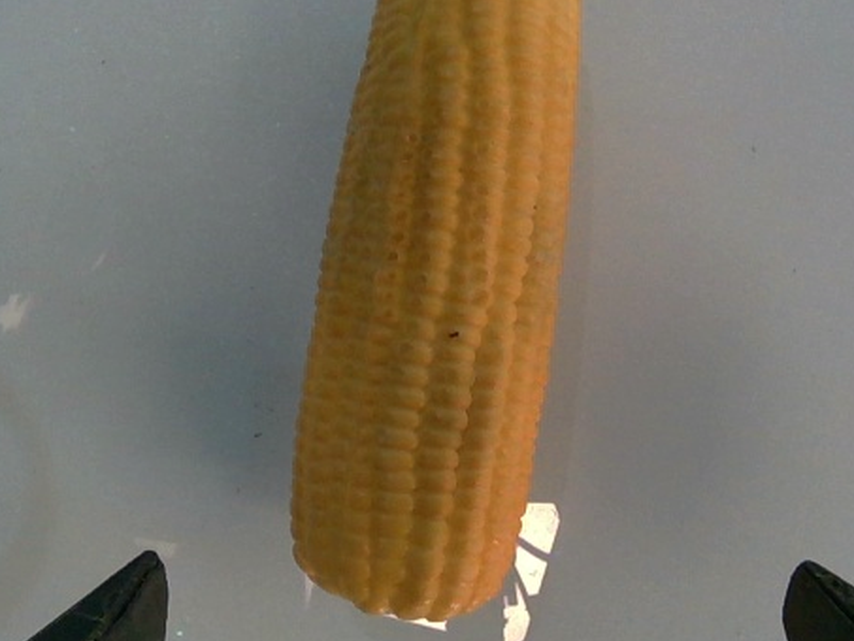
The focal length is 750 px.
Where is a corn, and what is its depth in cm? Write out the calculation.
Pixel: (442, 276)
Opposite edges: (318, 289), (557, 301)
Span in pixels = √((557 - 318)² + (301 - 289)²) = 239 px
Real span ≈ 4.8 cm
Depth = focal length · real span / span in pixels = 750 · 4.8 / 239 = 15.1 cm
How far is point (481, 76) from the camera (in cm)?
13.8
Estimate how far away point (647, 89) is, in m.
0.185
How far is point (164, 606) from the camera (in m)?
0.102
